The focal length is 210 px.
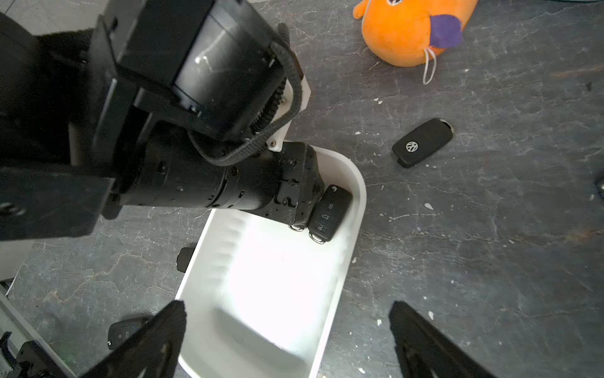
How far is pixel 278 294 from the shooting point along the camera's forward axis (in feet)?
0.855

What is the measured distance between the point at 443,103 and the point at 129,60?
1.054 feet

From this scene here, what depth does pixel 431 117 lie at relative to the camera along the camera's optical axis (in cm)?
26.8

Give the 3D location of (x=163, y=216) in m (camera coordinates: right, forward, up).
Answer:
(-0.217, 0.362, -0.043)

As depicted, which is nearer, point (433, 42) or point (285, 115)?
point (285, 115)

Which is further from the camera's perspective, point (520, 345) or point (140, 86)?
point (520, 345)

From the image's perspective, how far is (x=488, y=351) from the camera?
19.3 centimetres

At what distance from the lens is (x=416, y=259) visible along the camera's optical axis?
0.755 feet

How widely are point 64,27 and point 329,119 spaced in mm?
658

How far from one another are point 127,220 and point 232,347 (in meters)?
0.291

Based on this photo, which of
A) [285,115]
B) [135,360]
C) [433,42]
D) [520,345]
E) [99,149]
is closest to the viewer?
[135,360]

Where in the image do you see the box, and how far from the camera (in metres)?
(359, 182), 0.207 metres

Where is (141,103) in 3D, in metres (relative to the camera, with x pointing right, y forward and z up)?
(-0.060, 0.085, 0.032)

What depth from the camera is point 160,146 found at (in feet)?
0.347

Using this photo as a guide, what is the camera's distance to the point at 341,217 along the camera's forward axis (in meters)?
0.248

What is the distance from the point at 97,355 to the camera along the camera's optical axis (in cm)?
32.4

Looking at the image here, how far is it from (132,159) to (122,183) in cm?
1.5

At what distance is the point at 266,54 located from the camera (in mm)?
89
